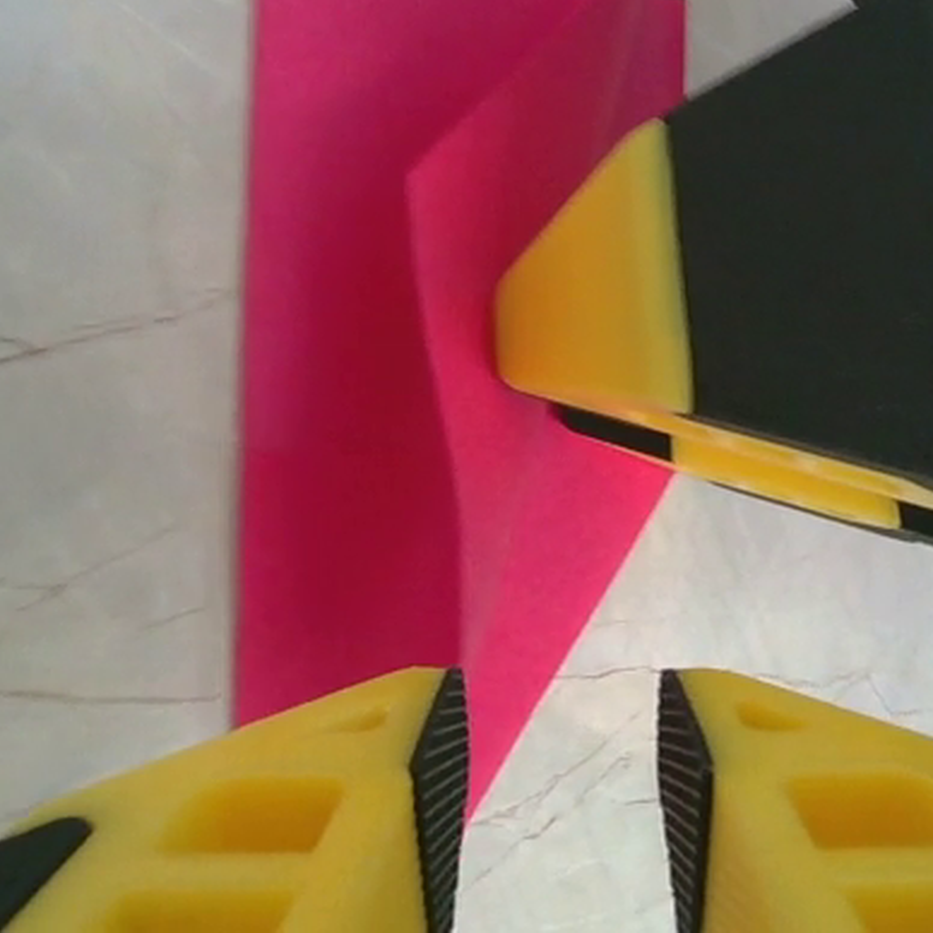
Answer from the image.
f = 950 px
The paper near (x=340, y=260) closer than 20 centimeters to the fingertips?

Yes

